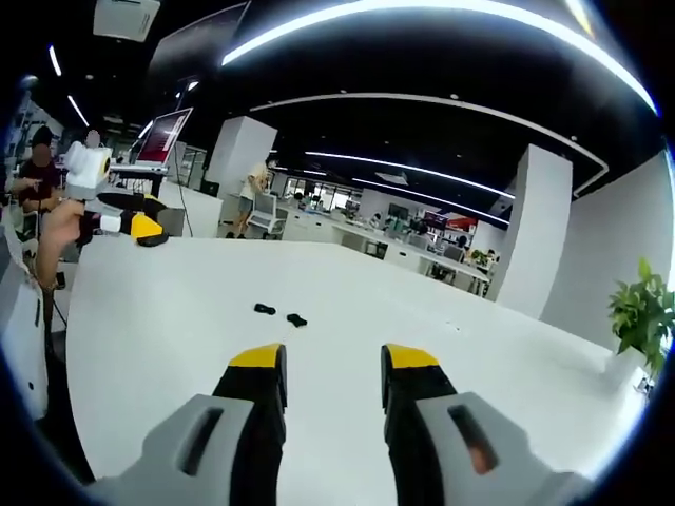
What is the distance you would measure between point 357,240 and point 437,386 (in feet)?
10.698

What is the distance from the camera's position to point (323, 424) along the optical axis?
159 mm

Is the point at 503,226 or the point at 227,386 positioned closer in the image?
the point at 227,386

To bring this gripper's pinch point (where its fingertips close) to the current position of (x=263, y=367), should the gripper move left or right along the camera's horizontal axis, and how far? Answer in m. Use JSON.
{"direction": "left", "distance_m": 0.041}

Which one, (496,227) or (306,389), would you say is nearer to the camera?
(306,389)

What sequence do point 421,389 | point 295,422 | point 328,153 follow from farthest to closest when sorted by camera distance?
point 328,153
point 295,422
point 421,389

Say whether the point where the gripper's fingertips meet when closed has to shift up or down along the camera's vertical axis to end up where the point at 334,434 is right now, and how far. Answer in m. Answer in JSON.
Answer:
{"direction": "down", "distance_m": 0.106}

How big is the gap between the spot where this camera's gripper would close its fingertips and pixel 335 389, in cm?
12.6

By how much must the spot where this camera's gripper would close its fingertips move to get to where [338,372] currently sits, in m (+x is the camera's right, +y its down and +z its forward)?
(-0.011, 0.088, 0.112)

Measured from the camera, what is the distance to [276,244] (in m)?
0.850

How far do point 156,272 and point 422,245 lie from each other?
360.9cm

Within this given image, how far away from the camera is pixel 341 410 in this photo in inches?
7.14

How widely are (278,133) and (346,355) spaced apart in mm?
5841

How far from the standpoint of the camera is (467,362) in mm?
308

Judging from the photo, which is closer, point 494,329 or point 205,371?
point 205,371

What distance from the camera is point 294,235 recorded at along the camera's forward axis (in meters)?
3.279

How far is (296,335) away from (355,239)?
3.040m

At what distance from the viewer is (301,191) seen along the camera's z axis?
504.3 centimetres

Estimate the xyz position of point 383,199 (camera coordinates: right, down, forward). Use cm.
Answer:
(102.8, -118.4, 484.4)

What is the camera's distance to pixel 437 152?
349.2 centimetres

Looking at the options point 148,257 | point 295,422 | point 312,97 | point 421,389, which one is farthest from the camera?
point 312,97

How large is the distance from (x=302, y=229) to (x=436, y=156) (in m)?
2.845

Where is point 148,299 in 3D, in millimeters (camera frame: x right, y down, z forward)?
(-272, 68, 230)

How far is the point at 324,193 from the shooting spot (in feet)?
16.074

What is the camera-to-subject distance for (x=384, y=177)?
4.664 metres

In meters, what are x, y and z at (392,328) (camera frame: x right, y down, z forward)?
(0.104, 0.142, 0.393)

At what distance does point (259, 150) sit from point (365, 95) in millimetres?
2927
